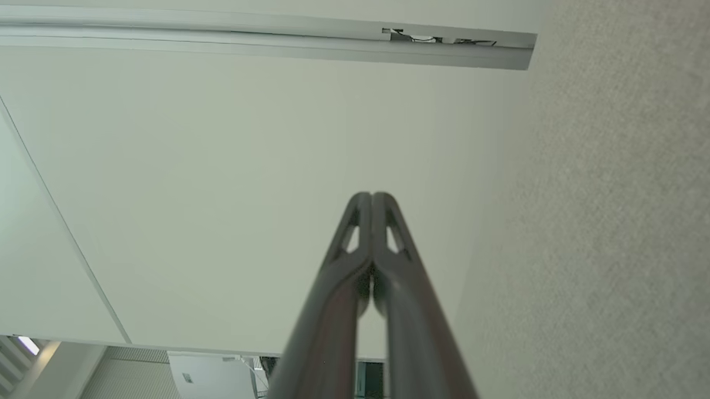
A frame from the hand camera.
estimated depth of the point at (x=334, y=143): 76 cm.
spatial distance the point at (x=451, y=174) to the point at (x=492, y=13): 32 cm.
lens-to-point at (x=646, y=55) distance: 18 cm.
the point at (x=451, y=174) depth (from camera): 79 cm.
depth at the point at (x=623, y=285): 19 cm.
the point at (x=491, y=349) depth estimate: 39 cm.
the point at (x=74, y=95) observed depth: 73 cm.
spatial distance the point at (x=334, y=143) to the point at (x=623, y=285): 62 cm.
